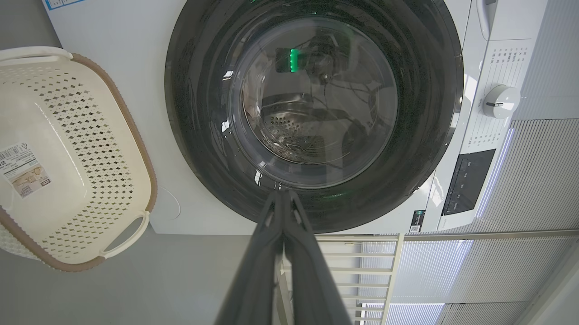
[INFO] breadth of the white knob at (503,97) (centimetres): 4.9
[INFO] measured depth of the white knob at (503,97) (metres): 0.307
